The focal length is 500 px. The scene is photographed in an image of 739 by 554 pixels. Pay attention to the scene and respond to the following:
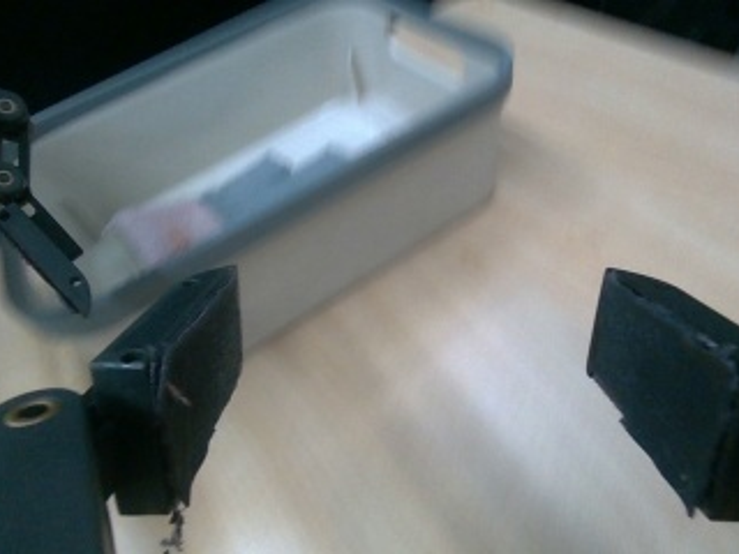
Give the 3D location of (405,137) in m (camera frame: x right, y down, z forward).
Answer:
(0.016, -0.064, 0.229)

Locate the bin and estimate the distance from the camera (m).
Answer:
(363, 174), 0.227 m

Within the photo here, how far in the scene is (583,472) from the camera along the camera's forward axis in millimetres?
207

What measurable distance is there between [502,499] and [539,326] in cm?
8.8

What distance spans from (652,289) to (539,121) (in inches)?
11.86

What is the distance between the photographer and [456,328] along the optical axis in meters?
0.262

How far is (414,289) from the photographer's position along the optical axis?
28.3 centimetres

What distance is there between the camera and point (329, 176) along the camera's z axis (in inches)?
8.62

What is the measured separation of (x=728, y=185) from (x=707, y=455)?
0.284 m

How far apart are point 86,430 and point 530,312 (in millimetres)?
232

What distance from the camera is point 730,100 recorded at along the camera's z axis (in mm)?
335

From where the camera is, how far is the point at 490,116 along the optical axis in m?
0.256

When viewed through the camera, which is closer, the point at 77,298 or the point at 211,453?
the point at 77,298

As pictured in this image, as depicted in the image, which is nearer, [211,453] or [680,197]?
[211,453]

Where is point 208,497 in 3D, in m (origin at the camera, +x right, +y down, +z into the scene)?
(-0.074, 0.101, 0.229)

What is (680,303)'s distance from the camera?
0.082 metres

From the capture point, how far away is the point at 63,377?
11.39 inches
